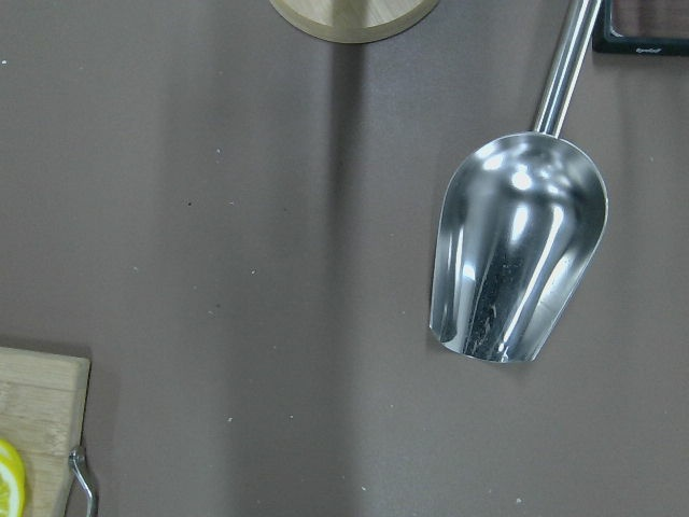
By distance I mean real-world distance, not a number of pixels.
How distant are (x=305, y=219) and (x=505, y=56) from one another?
0.185 meters

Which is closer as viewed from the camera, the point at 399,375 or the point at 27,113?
the point at 399,375

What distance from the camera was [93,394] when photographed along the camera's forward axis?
1.177ft

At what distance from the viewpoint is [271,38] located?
36.8 centimetres

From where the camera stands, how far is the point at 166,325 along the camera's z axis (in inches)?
14.12

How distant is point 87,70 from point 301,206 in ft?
0.638

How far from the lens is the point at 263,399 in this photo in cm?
35.1

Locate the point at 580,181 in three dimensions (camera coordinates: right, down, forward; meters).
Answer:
(0.144, -0.046, 0.305)

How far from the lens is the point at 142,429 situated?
0.355 metres

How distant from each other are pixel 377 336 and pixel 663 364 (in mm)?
194

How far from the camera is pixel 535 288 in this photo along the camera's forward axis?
319mm

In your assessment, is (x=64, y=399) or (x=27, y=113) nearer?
(x=64, y=399)

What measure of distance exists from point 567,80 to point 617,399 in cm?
21.7

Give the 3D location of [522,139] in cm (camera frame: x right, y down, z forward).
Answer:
(10.8, -7.2, 30.5)

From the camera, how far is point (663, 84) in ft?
1.139

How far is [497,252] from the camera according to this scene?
321mm

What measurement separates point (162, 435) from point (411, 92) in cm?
30.4

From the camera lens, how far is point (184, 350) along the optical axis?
1.170 feet

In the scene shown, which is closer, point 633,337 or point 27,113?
point 633,337

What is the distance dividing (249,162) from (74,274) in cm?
15.3

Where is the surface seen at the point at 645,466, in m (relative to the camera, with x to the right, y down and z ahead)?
(0.201, 0.141, 0.332)
